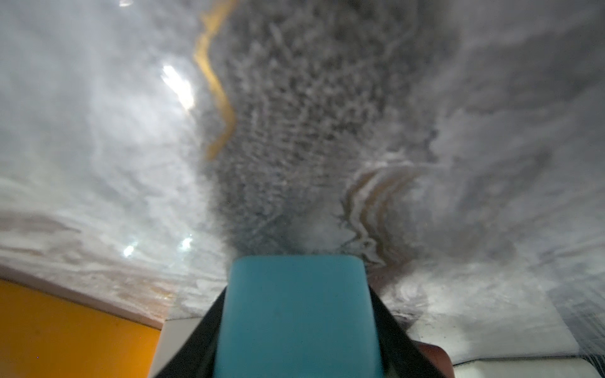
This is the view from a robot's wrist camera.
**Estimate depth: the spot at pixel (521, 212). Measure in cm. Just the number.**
5.7

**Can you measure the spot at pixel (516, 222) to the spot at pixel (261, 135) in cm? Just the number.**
7.5

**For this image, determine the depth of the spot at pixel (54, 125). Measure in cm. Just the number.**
4.2

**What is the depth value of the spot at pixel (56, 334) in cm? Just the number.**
10.0

